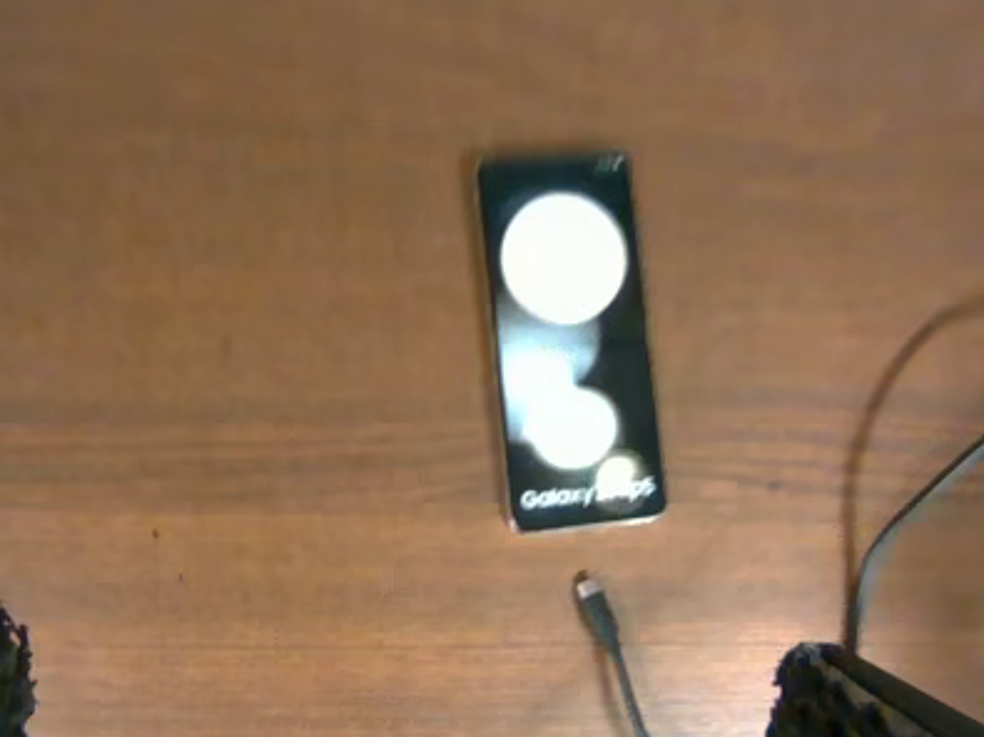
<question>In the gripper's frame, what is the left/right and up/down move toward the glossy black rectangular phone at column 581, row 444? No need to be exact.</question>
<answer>Right 3 inches, down 4 inches.</answer>
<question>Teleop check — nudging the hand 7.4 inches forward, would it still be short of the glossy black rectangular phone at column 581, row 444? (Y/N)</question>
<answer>Y.</answer>
